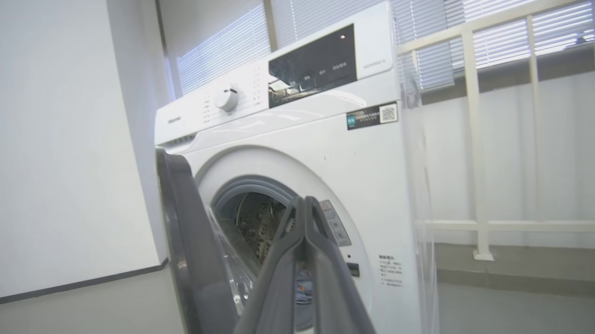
> How far does the knob @ (227,97) lie from the point of view of this shot?
36.6 cm
> Is the white railing @ (475,138) further away from the camera than pixel (122,198)? Return a boolean.
false
> What's the z-distance of pixel (321,164) from the camera?
31.6 cm
> Which of these is closer to the viewer: pixel (337,86) or pixel (158,320)?
pixel (337,86)
> Depth to pixel (114,129), please.
137.3 cm
